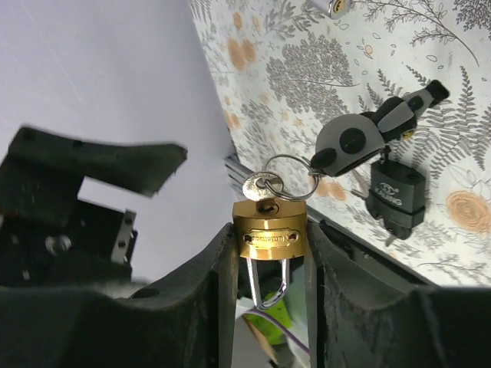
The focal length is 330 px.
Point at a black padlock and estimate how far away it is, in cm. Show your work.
Position in the image: (396, 199)
Endpoints: (368, 196), (424, 203)
Apparent size = sqrt((424 - 368)^2 + (203 - 196)^2) = 56 px
Real size: about 5.5 cm
Depth = focal length * real size / apparent size = 330 * 5.5 / 56 = 32.4 cm
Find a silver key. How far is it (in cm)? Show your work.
Position in the image: (255, 191)
Endpoints: (243, 186), (283, 186)
Apparent size = 283 - 243 = 40 px
Real size: about 1.6 cm
Depth = focal length * real size / apparent size = 330 * 1.6 / 40 = 13.2 cm
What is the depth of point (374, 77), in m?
0.288
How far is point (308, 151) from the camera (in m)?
0.443
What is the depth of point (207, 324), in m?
0.084
